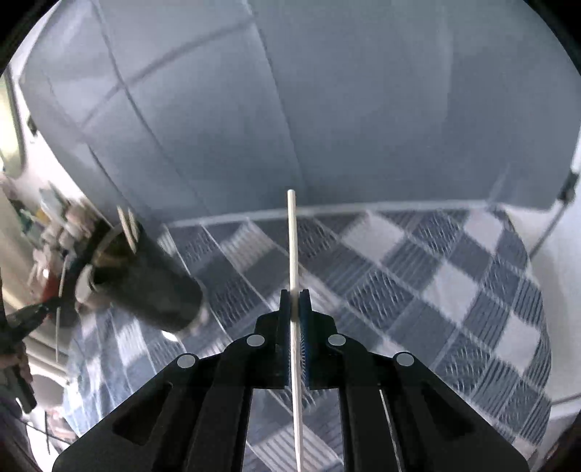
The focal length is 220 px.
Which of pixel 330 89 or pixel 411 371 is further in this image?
pixel 330 89

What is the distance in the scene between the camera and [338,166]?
30.6 centimetres

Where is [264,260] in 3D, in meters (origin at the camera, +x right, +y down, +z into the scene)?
(-0.040, 0.030, 0.358)

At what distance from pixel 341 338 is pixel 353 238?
27.8 cm

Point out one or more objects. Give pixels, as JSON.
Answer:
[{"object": "white chopstick", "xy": [293, 240]}]

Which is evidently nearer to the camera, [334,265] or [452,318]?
[452,318]

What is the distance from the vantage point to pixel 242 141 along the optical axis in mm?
287

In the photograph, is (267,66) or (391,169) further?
(391,169)

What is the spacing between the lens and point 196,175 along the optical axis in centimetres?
34.7

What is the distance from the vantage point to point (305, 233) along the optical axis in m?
0.37

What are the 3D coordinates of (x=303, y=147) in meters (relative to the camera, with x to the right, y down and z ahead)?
(0.019, -0.129, 0.287)

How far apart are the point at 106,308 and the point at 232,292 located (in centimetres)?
34.6

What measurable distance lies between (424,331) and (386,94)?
11.58 inches

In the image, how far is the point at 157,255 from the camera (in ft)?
0.79

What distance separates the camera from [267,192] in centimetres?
36.6

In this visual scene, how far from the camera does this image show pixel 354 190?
1.117 ft

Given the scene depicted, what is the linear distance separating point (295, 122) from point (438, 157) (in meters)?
0.21

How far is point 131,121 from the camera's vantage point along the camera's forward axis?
253 millimetres
